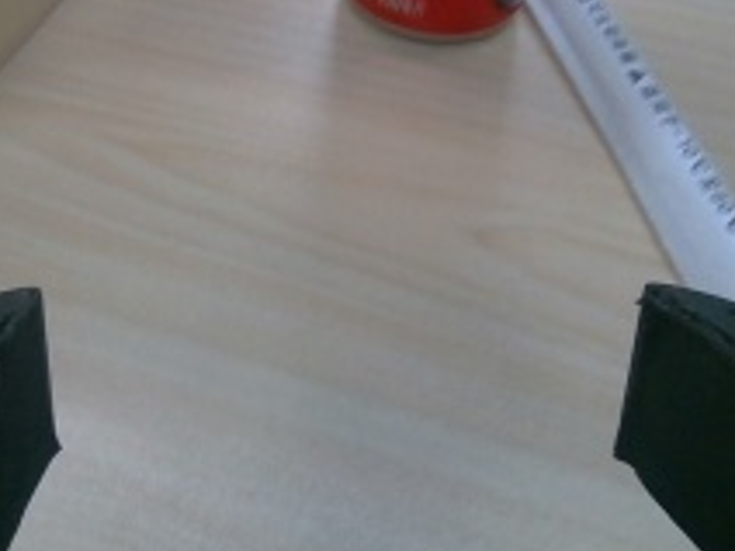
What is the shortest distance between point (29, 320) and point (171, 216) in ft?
0.341

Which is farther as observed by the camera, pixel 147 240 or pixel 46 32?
pixel 46 32

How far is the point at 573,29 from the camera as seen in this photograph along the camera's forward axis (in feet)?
0.758

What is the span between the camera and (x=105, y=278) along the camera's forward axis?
0.564ft

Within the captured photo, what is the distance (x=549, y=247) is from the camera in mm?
194

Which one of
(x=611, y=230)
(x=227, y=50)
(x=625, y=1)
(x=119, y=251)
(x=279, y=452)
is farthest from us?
(x=625, y=1)

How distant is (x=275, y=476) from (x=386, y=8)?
0.471 ft

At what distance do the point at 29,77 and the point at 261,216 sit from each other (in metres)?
0.084

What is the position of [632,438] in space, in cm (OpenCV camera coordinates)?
(3.3, 2.1, 10.0)

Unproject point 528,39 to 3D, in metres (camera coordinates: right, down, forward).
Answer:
(0.049, -0.073, 0.240)

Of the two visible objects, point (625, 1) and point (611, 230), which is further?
point (625, 1)

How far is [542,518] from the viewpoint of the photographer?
155mm

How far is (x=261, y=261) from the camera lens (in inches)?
7.11

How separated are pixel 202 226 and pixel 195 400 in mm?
47

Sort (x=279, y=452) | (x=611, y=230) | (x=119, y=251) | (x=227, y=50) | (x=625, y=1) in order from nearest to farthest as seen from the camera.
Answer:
(x=279, y=452) → (x=119, y=251) → (x=611, y=230) → (x=227, y=50) → (x=625, y=1)

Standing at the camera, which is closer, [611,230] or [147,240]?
[147,240]

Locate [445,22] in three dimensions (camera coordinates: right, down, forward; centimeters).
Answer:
(2.2, -7.5, 22.6)

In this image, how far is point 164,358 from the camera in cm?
16.3

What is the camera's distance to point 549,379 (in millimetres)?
173

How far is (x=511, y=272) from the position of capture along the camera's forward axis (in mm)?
188

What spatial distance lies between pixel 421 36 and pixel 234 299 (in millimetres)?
108

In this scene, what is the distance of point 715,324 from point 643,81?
0.143m

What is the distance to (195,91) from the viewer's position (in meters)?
0.211
